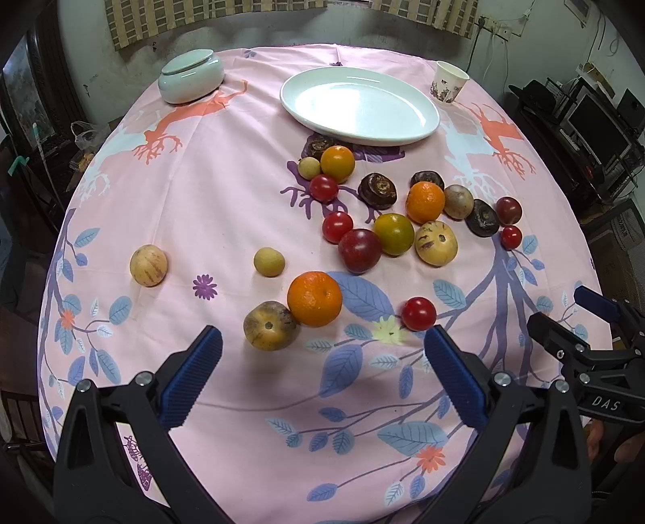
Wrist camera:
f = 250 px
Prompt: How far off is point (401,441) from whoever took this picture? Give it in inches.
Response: 6.4 inches

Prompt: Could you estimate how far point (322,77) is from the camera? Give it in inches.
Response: 14.9 inches

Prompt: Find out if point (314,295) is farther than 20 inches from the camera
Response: No

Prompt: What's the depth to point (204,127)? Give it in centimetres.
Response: 32.1 centimetres

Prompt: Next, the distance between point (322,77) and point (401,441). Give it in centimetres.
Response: 54.6 centimetres

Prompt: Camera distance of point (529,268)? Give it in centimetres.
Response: 25.2 centimetres

